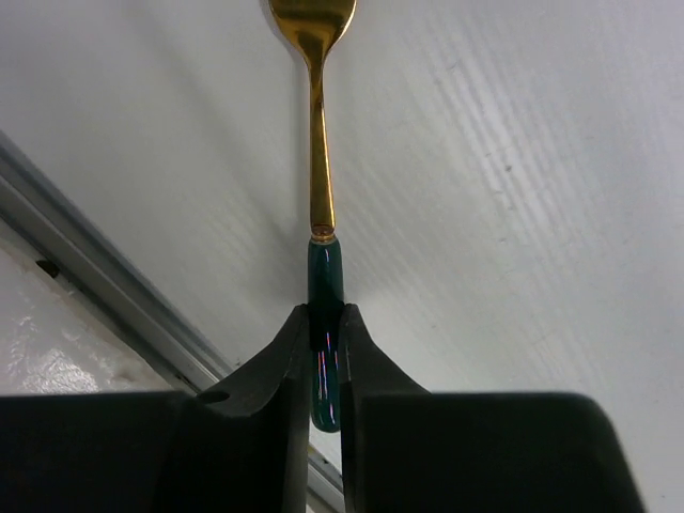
[request] Any idea how far the green-handled gold utensil seen at (x=317, y=160) is from the spot at (x=565, y=25), in millimeters? Tell me briefly.
[reply] Around 84 millimetres.
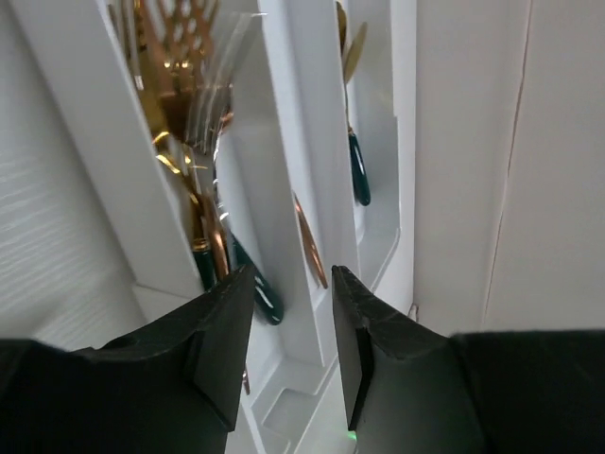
[request] Any idea how far the spot at (x=110, y=66) is from the forks seen at (x=180, y=85), in millimeters? Tell me briefly.
[reply] Around 40 millimetres.
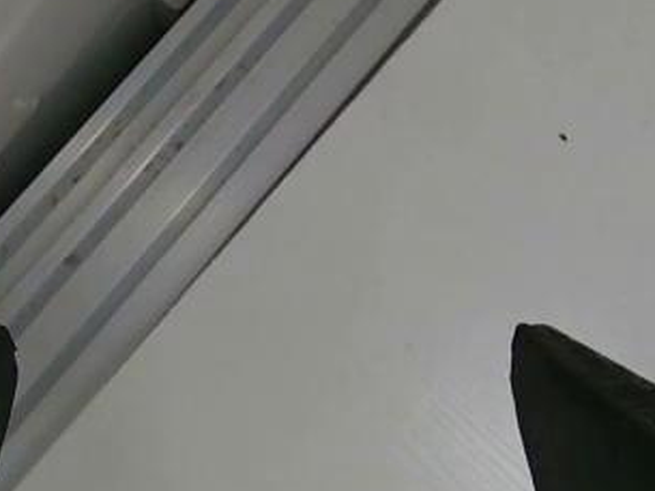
[request] Any idea how far the grey metal rail seen at (x=241, y=134) is from the spot at (x=447, y=224), in millimeters? Tell me briefly.
[reply] Around 119 millimetres.
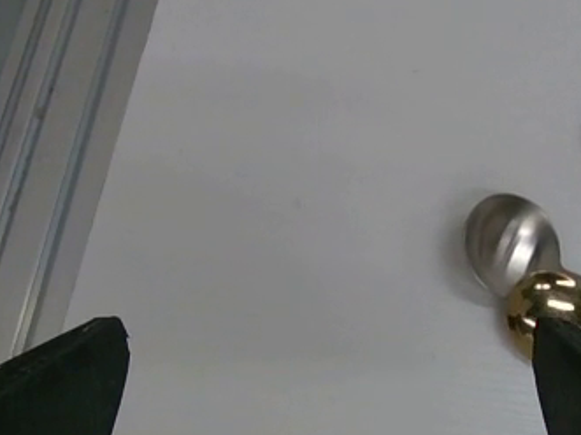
[request] Any idea how far the silver spoon seen at (x=508, y=239) is from the spot at (x=462, y=25), in millimeters? Tell me briefly.
[reply] Around 135 millimetres.
